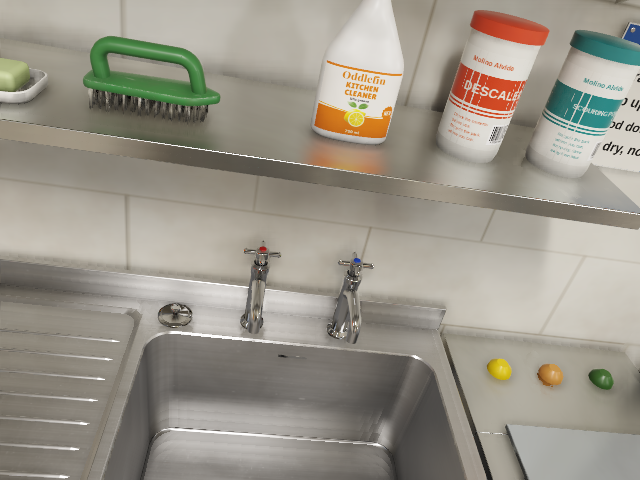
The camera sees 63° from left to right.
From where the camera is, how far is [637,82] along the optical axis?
87.5 centimetres

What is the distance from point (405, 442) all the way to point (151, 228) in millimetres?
703

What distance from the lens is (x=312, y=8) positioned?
2.605ft

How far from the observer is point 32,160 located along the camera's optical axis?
912 millimetres

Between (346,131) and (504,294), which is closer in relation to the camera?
(346,131)

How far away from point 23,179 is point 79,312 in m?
0.270

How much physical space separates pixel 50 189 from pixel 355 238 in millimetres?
570

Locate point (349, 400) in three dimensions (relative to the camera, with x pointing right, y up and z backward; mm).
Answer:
(64, -350, -1144)

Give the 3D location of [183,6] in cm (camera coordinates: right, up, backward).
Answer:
(-20.4, 34.9, -78.4)

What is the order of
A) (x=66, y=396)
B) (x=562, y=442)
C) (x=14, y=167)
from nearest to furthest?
(x=66, y=396)
(x=14, y=167)
(x=562, y=442)

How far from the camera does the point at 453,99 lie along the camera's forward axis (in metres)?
0.710

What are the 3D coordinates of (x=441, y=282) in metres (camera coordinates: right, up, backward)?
(0.258, -0.090, -1.112)

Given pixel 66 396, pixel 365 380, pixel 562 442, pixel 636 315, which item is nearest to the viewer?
pixel 66 396

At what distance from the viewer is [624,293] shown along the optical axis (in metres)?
1.154

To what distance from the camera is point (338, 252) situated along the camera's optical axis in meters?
1.055

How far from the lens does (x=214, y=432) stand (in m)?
1.169

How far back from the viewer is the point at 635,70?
66.9 centimetres

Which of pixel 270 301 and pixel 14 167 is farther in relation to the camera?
pixel 270 301

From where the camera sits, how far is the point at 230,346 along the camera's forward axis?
1.042m

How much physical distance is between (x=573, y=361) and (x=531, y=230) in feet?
1.190

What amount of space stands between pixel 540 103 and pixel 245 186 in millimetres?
535

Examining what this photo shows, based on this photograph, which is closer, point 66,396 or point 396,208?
point 66,396

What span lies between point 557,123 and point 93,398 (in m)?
0.831
